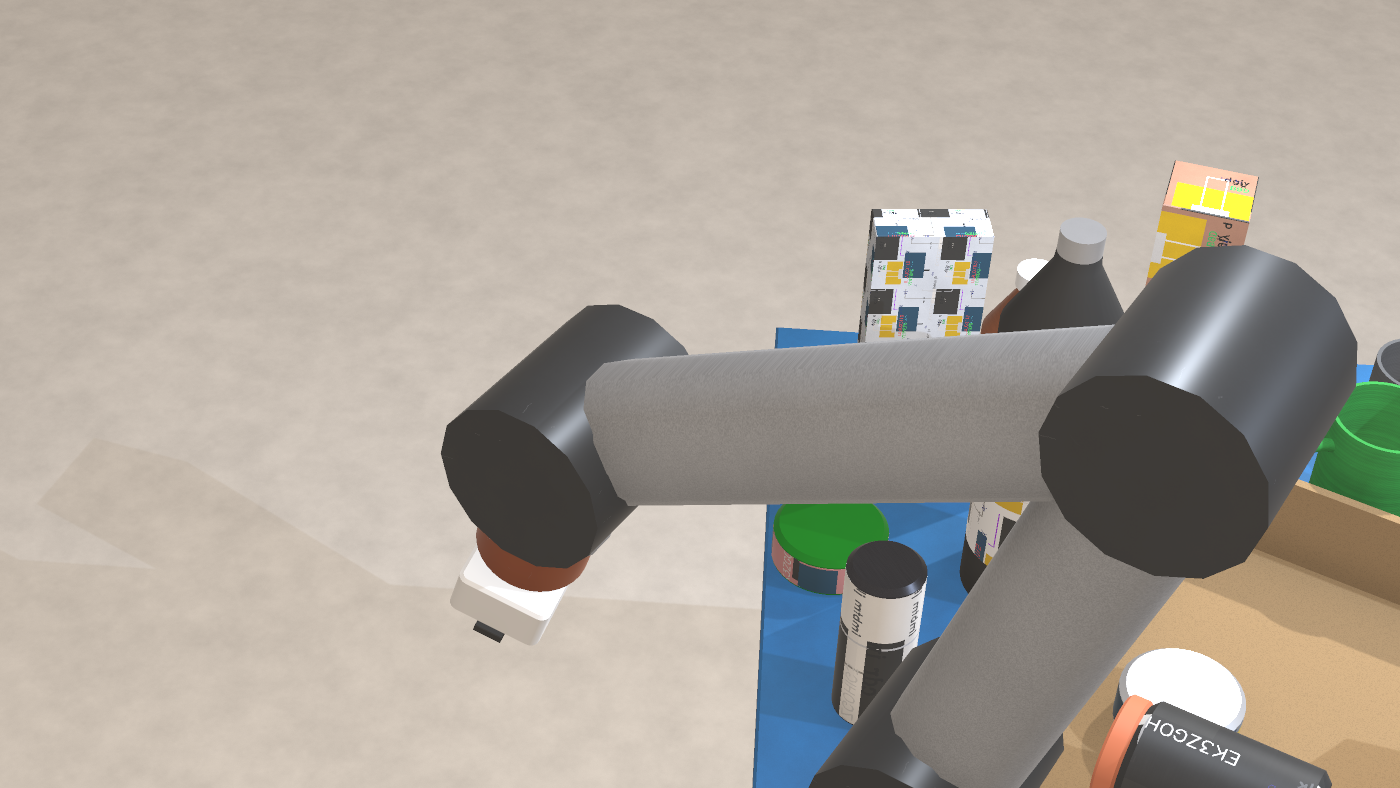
[request] Tell me the distance from the viewpoint to the spot at pixel (x=1328, y=454). I need it in feet.
[reply] 5.0
[request] For this image, determine the depth of the box near (x=925, y=273). I need it in feet.
[reply] 5.2
[request] how far away is the can near (x=822, y=542) from the camera in this shot
I need it in feet.
[reply] 4.9
[request] Depth reading at the spot at pixel (x=65, y=621)? I need it in feet.
[reply] 8.7
[request] the depth at the spot at pixel (x=256, y=586)? I need it in feet.
[reply] 8.9
[request] Do you think the spot at pixel (x=1135, y=716) or the spot at pixel (x=526, y=276) is closer to the camera?
[reply] spot at pixel (x=1135, y=716)
[request] Under 10 feet from the camera, the spot at pixel (x=1363, y=697)? (Y/N)
[reply] Y.
